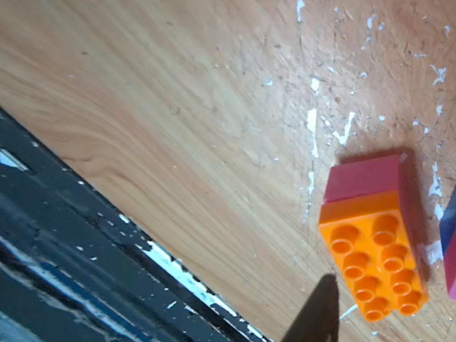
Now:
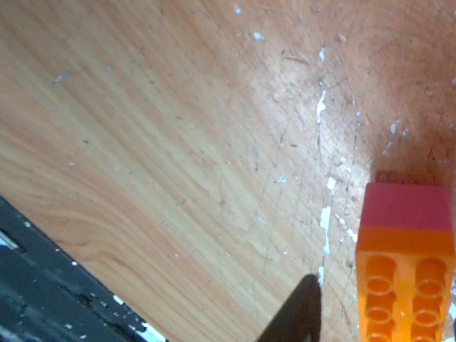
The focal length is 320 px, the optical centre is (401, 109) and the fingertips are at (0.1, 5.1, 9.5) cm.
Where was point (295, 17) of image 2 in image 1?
out of view
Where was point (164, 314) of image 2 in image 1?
[167, 228]
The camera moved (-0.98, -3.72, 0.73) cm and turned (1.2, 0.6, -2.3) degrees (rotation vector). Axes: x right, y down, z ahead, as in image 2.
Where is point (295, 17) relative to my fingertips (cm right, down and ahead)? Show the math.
In image 1: out of view, so can't triangulate
Depth ≈ 11.1 cm
Right of the camera ≈ -3.6 cm
Down from the camera ≈ -3.0 cm
From the fingertips = (right, down, depth) - fingertips = (-3.6, -3.0, 11.1) - (0.1, 5.1, 9.5) = (-3.7, -8.1, 1.6) cm
Between the fingers? no
